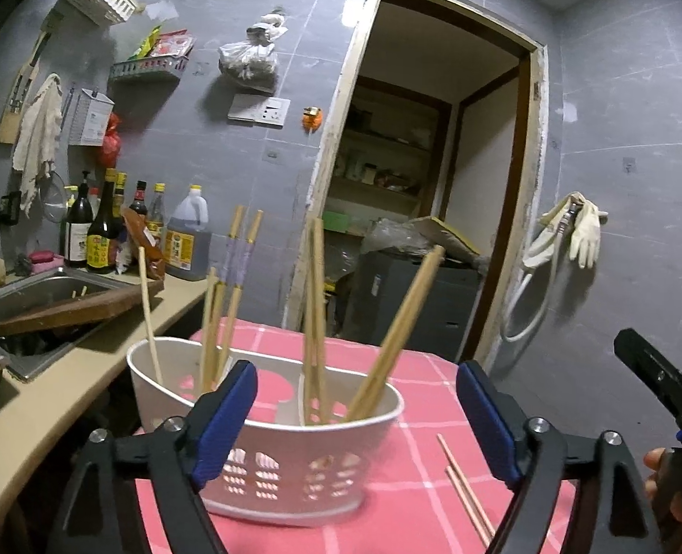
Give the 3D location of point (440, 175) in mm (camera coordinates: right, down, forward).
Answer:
(735, -763, 2017)

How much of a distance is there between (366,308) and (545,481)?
142.2cm

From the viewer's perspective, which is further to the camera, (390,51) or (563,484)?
(390,51)

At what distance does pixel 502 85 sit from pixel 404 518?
1.962 m

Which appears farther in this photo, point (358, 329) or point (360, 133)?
point (360, 133)

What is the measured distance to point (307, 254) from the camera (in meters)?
0.851

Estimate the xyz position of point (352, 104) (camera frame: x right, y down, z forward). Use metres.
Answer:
(0.074, -1.315, 1.961)

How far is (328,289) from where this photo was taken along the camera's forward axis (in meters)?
2.028

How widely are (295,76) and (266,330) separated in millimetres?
731

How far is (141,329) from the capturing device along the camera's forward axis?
0.411 m

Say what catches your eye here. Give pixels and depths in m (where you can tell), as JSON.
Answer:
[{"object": "pink checked tablecloth", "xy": [400, 537]}, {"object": "beige counter", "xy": [66, 384]}, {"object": "steel sink", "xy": [33, 298]}, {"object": "white perforated utensil holder", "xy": [281, 465], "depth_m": 0.151}]

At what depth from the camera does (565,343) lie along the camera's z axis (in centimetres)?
72.6

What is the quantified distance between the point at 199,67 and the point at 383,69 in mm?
1626

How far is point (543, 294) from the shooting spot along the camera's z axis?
0.853 m

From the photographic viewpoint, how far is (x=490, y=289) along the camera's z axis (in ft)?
3.334

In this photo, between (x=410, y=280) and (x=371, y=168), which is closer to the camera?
(x=410, y=280)

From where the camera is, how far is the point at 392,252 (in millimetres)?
1398

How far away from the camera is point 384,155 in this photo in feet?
6.825
